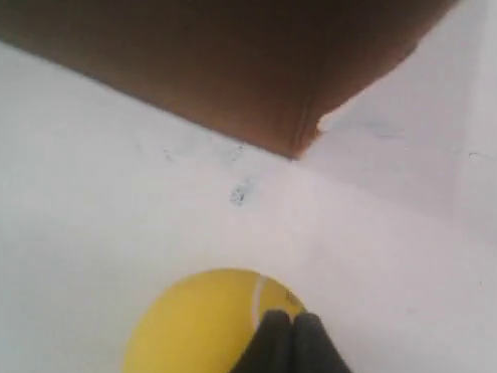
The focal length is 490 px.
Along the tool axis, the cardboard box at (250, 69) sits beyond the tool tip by 116 mm.
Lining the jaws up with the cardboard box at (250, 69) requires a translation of 15 mm left and 58 mm up.
